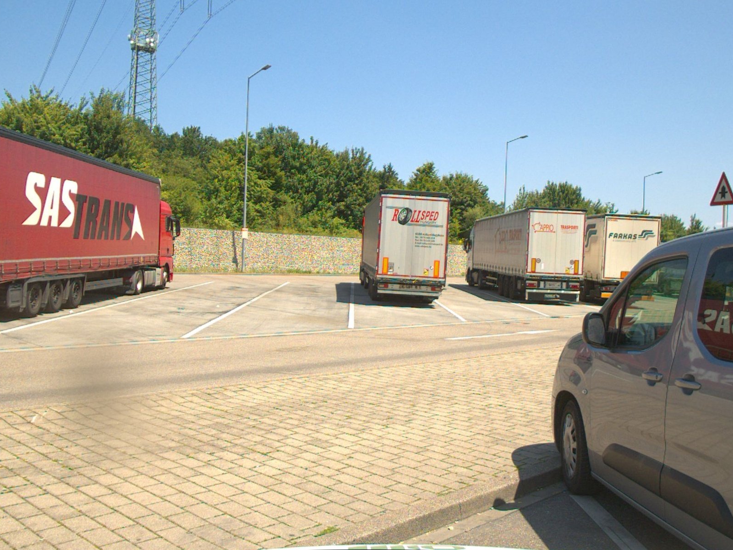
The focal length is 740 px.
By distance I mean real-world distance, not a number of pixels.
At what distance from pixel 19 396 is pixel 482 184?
67.9 metres

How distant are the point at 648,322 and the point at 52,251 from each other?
664 inches

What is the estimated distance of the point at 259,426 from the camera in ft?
21.1

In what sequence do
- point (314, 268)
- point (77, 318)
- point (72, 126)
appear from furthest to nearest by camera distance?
point (314, 268)
point (72, 126)
point (77, 318)

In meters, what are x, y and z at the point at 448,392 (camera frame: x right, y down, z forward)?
(0.93, 1.27, 8.40)

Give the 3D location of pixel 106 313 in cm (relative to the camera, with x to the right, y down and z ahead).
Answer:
(-691, 97, 1969)

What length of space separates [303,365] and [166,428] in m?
4.98

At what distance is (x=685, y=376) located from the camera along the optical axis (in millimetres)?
3751

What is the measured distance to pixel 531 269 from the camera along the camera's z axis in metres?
32.0

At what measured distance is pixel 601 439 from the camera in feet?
16.1

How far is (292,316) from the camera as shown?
2118 cm

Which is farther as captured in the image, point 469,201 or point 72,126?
point 469,201

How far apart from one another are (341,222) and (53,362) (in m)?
46.8

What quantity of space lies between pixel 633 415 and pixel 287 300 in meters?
23.3

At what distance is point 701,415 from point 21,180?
16149 mm

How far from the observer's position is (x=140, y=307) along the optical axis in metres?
21.5

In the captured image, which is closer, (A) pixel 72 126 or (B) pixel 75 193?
(B) pixel 75 193

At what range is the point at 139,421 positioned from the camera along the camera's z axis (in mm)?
6463

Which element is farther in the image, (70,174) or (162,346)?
(70,174)

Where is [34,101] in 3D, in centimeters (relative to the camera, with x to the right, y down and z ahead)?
(-1987, -984, 4418)

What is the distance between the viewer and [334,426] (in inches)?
260

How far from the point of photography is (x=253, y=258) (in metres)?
49.3

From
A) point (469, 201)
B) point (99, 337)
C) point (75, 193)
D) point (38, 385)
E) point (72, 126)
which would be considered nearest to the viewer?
point (38, 385)
